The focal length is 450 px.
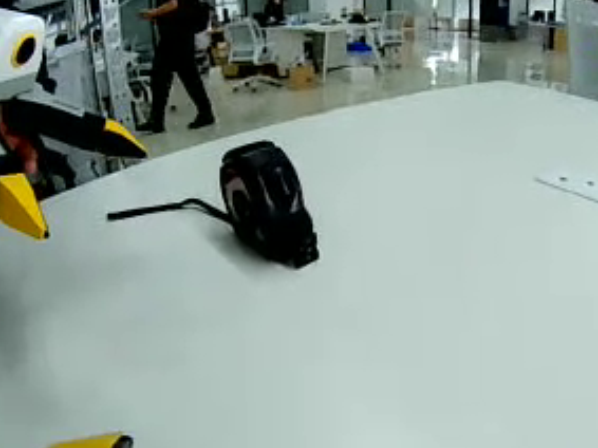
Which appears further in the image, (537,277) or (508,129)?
(508,129)

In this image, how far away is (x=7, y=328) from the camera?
0.307 m

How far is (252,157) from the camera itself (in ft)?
1.178

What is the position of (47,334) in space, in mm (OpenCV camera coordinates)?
(-193, 82, 294)

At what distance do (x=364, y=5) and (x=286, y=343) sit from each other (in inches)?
230.10

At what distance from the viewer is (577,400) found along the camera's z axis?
0.186 meters

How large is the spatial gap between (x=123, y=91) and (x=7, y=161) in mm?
959

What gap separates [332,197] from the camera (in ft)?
1.401

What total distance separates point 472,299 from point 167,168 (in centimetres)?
47.1

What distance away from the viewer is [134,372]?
25.0cm

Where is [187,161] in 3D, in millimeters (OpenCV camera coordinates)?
(-162, -88, 625)

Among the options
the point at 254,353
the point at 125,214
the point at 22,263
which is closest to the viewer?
the point at 254,353

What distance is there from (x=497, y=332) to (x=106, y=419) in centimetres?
23.3

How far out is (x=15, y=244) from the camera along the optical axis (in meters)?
0.453

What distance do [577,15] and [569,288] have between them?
993mm

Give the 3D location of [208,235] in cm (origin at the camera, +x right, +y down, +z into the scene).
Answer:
(-8.3, 1.1, 40.2)

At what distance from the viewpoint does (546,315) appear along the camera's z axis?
0.245 m

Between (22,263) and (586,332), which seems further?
(22,263)

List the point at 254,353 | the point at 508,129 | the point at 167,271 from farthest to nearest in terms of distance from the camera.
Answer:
the point at 508,129 → the point at 167,271 → the point at 254,353

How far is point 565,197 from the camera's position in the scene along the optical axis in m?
0.372

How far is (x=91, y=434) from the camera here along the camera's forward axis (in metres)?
0.209

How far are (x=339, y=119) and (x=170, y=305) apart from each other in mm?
473

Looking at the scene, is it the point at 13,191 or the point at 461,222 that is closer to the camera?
the point at 13,191
